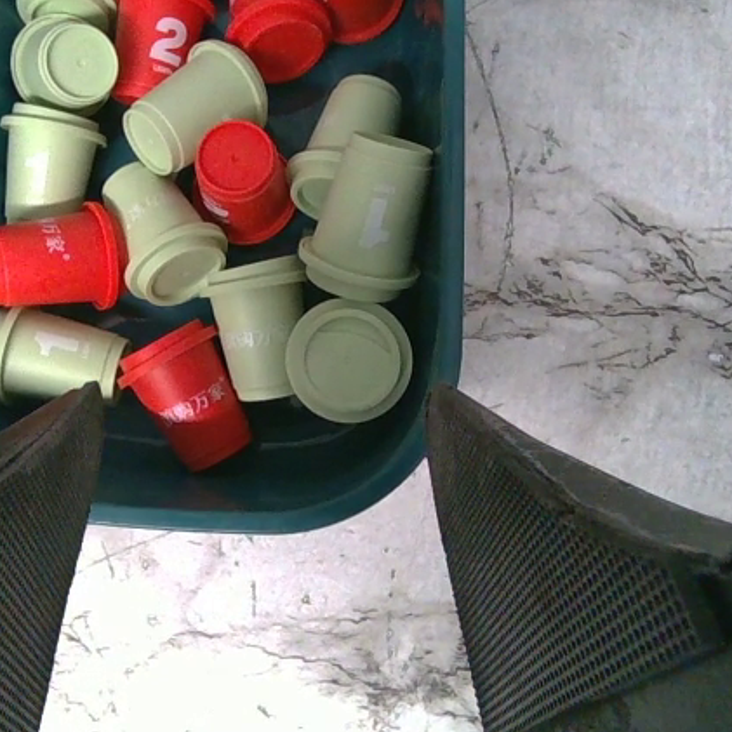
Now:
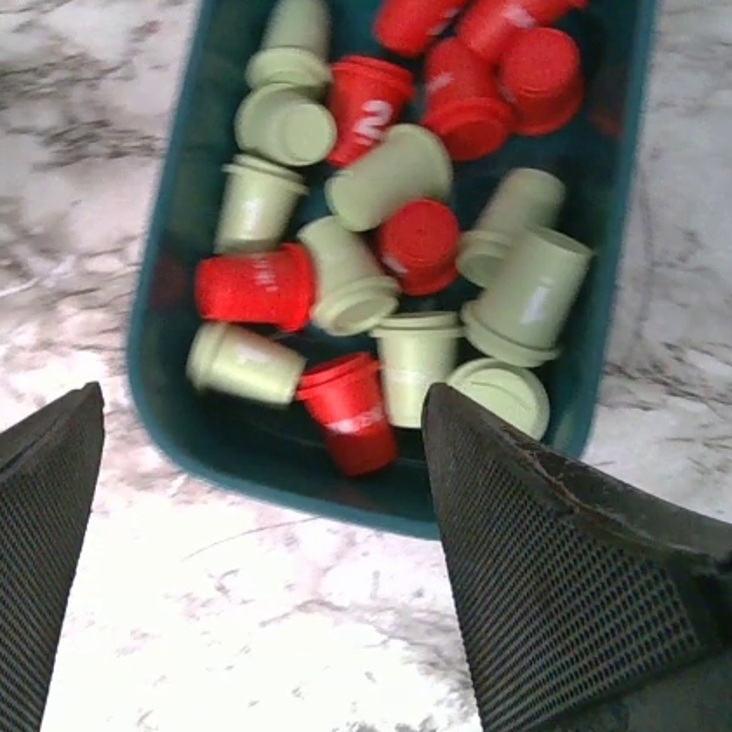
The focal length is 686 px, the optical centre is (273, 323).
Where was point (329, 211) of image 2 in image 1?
[133, 158]
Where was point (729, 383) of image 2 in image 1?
[613, 292]
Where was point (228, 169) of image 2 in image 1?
[6, 123]
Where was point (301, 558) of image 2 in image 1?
[163, 583]
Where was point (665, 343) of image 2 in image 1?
[538, 258]
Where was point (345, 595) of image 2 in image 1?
[220, 618]
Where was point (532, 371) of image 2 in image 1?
[385, 306]
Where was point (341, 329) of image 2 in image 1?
[167, 297]
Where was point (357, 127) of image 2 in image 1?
[150, 53]
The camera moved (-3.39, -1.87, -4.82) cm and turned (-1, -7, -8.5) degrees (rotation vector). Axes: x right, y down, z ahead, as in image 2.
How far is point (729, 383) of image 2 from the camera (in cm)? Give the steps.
Match in image 1: (613, 292)
Lens distortion: small
Without the rotation = (613, 292) rotated by (1, 7, 8.5) degrees = (726, 338)
Shift in y = 338 − 383 = -45 px
Pixels from centre = 338 − 323 = 15 px
Depth = (focal length × move down − pixels from centre × move ahead) / shift = (686 × (-1.87) − 15 × (-4.82)) / (-45) = (-1282.82 − (-72.3)) / (-45) = -1210.52 / (-45) = 26.9 cm
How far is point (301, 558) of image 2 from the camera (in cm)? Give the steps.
Match in image 1: (163, 583)
Lens distortion: small
Without the rotation = (163, 583) rotated by (1, 7, 8.5) degrees = (212, 553)
Shift in x = 212 − 301 = -89 px
Pixels from centre = 212 − 273 = -61 px
Depth = (focal length × move right − pixels from centre × move ahead) / shift = (686 × (-3.39) − (-61) × (-4.82)) / (-89) = (-2325.54 − 294.02) / (-89) = -2619.56 / (-89) = 29.4 cm
